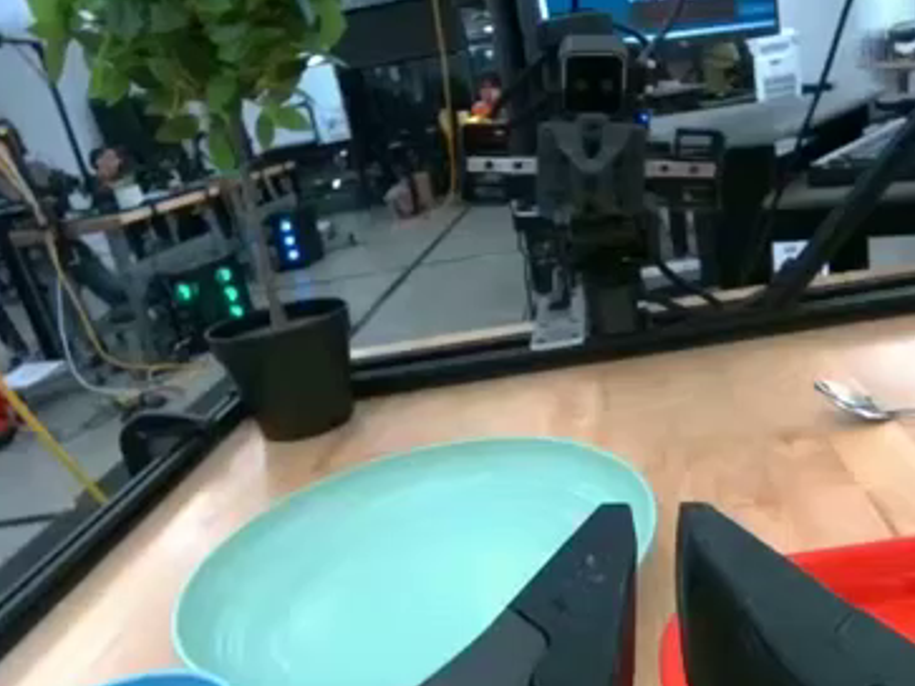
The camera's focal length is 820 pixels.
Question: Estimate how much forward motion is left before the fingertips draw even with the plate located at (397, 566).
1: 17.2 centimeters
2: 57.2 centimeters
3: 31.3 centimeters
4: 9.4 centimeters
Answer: 3

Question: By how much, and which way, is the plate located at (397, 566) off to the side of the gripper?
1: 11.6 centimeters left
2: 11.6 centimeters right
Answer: 1

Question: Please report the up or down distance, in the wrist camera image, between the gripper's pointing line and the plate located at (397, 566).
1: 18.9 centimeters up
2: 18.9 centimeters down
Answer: 2

